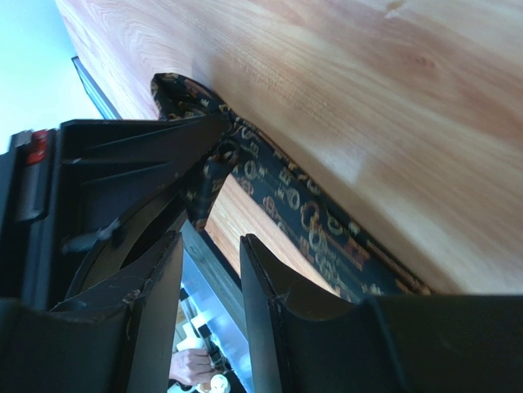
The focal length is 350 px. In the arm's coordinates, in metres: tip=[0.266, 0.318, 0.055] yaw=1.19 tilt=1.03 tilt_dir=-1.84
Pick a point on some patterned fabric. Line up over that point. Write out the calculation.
Patterned fabric: at (352, 261)
Where the gripper would land: (266, 204)
Gap right in the image ≈ 0.043 m
Gap up in the image ≈ 0.021 m (measured parallel to the ground, though from here the point appears below the landing spot)
Image right, in the arm's axes = (cos(yaw), sin(yaw)) = (cos(1.19), sin(1.19)) = (0.372, 0.928)
Image up, in the arm's axes = (-sin(yaw), cos(yaw)) = (-0.928, 0.372)
Move = gap right × image right + gap up × image up = 0.043 × (0.372, 0.928) + 0.021 × (-0.928, 0.372) = (-0.003, 0.048) m
New position = tip + move = (0.266, 0.318) + (-0.003, 0.048) = (0.263, 0.366) m
Length of the move = √((-0.003)² + 0.048²) = 0.048 m
Already lined up (within 0.02 m)? 0.048 ≥ 0.02, so no
